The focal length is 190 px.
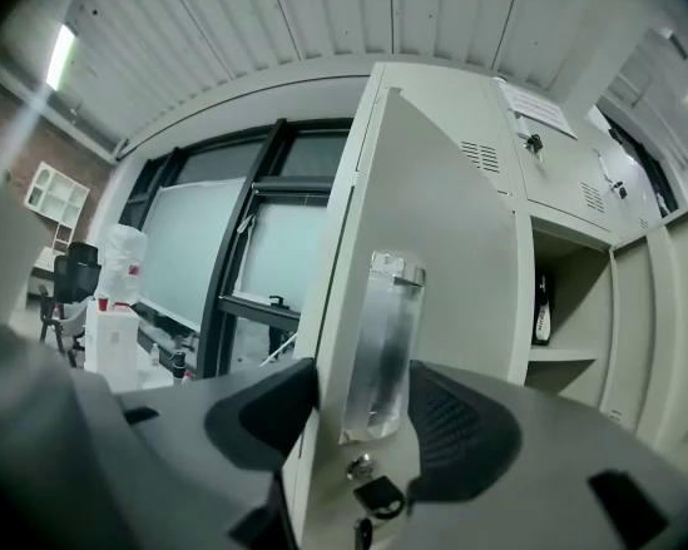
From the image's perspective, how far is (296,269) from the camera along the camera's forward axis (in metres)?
1.130

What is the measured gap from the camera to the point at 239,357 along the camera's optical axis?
1330 millimetres

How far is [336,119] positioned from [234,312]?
63.00 inches

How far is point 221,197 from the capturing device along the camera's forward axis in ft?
4.593

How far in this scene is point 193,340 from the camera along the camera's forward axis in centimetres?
131.2

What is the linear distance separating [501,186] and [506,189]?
1.0cm

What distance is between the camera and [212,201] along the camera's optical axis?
1.418 meters

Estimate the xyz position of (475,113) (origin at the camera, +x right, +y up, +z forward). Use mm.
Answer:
(266, 337, 264)

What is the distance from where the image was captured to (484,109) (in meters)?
0.262

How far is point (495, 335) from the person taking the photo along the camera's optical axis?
141mm

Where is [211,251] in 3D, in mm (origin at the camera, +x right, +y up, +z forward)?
(-1012, 175, 1297)

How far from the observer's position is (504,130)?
24.4cm

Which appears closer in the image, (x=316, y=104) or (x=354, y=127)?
(x=354, y=127)

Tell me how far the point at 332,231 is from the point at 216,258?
122.9cm

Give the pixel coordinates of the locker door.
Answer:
[458, 223]

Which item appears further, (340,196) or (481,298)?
(340,196)

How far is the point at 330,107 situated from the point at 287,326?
1.594 m

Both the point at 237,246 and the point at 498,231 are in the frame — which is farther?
the point at 237,246

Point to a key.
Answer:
(361, 535)
